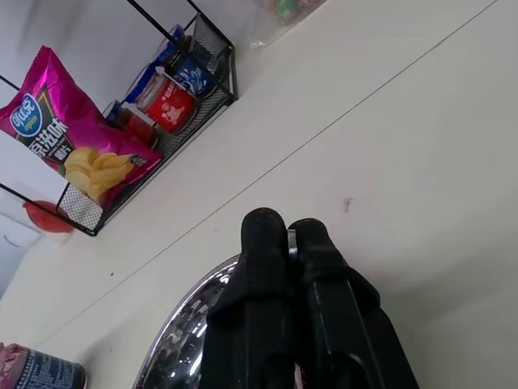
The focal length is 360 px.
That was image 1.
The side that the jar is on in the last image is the left.
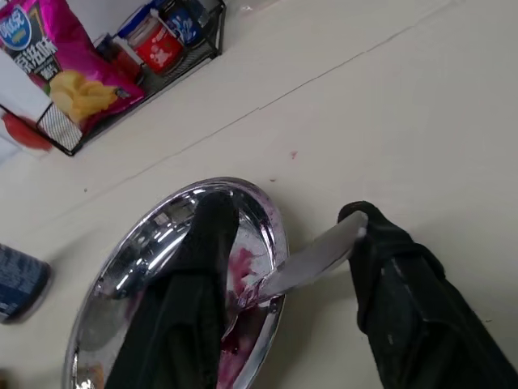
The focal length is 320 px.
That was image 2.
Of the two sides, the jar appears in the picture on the left.
